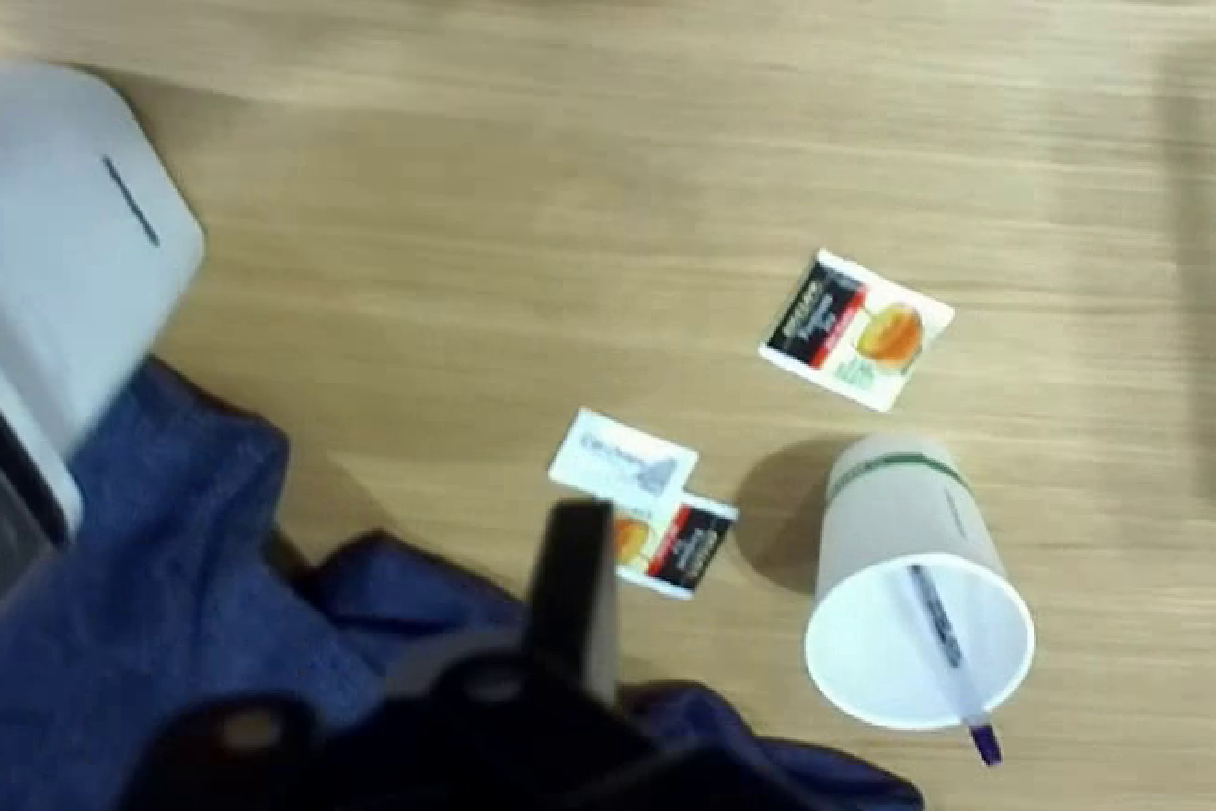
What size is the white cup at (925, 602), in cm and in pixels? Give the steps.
Actual size: about 11.9 cm
Edges: (907, 729), (947, 450)
Size in pixels = sqrt((947 - 907)^2 + (729 - 450)^2) = 282 px
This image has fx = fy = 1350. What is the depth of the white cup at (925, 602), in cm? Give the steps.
Depth = focal length * actual size / size in pixels = 1350 * 11.9 / 282 = 57.0 cm
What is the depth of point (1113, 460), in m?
0.602
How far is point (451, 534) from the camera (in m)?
0.626
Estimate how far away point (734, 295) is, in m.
0.560
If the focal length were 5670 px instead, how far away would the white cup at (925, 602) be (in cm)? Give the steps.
Depth = focal length * actual size / size in pixels = 5670 * 11.9 / 282 = 239.3 cm
